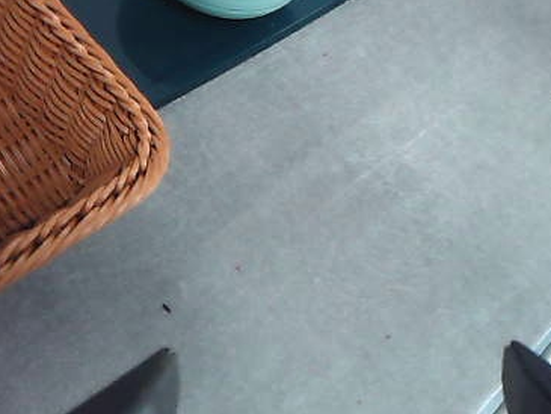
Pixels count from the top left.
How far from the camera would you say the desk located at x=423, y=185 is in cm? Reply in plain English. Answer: The z-distance from the camera to the desk located at x=423, y=185 is 43 centimeters.
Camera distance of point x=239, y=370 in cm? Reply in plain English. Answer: Point x=239, y=370 is at a depth of 36 centimeters.
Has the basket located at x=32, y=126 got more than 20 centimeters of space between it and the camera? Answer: yes
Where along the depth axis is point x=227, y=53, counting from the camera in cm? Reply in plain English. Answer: The depth of point x=227, y=53 is 43 centimeters.
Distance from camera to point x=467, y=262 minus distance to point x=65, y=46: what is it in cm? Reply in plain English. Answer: In this image, point x=467, y=262 is behind point x=65, y=46 by roughly 7 centimeters.
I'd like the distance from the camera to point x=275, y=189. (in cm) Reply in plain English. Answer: From where the picture was taken, point x=275, y=189 is about 40 centimeters away.
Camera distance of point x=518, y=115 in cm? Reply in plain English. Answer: Relative to the camera, point x=518, y=115 sits at a depth of 47 centimeters.
